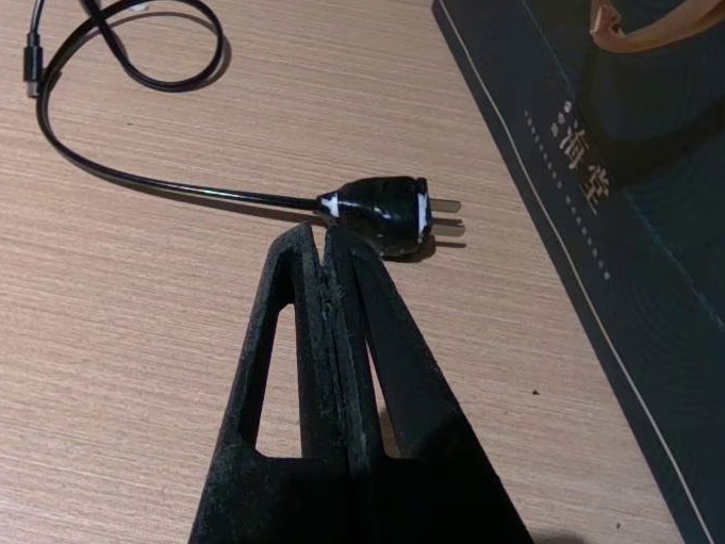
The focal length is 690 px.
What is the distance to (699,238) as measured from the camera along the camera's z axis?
0.207m

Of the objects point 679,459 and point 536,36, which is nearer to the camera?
point 679,459

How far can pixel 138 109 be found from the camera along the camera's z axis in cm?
29.0

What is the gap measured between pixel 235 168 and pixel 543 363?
0.140 m

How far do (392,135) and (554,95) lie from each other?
0.070 m

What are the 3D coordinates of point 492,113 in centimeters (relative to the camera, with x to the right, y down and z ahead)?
(5.6, -7.0, 31.4)

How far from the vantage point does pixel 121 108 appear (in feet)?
0.947

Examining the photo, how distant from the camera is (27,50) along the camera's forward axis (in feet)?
0.923

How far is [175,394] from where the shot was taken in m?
0.216

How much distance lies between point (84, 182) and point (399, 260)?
0.420 feet

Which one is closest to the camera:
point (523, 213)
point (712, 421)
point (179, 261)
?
point (712, 421)

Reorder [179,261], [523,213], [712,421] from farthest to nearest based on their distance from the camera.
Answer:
[523,213] → [179,261] → [712,421]

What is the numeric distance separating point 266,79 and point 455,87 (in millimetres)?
89

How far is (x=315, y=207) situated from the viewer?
0.850 feet

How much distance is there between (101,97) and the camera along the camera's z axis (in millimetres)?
290

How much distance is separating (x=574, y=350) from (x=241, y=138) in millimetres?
156

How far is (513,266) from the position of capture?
274 mm

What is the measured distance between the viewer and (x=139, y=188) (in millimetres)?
263

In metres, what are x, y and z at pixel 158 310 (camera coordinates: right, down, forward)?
(-0.072, 0.013, 0.233)

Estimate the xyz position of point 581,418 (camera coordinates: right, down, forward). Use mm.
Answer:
(72, 49, 242)

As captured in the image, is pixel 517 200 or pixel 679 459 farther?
pixel 517 200

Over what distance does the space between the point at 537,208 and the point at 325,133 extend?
9.3cm
